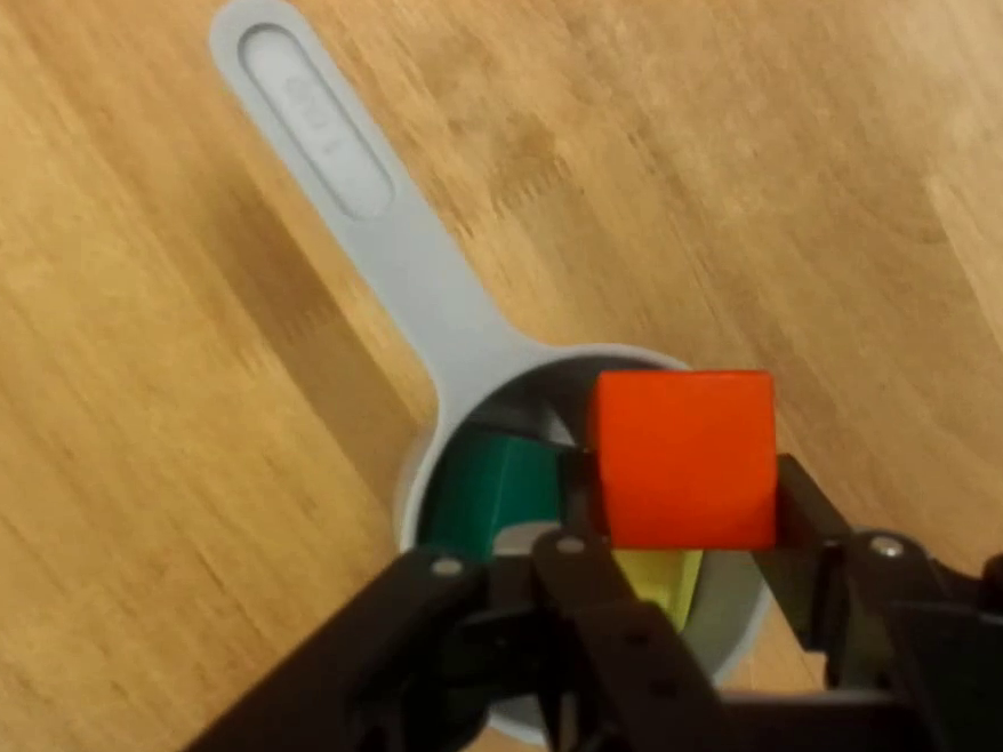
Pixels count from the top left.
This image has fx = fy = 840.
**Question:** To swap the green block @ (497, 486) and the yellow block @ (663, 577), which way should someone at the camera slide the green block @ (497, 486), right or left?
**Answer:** right

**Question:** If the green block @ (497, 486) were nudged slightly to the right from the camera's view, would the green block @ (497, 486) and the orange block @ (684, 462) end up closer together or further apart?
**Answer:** closer together

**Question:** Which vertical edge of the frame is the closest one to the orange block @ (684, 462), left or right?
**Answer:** right

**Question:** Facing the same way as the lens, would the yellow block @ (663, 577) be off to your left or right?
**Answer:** right

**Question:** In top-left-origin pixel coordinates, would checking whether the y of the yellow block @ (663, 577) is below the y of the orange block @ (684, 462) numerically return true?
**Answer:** no

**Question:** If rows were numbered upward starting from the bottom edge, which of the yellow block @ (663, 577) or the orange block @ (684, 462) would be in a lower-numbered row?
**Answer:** the yellow block

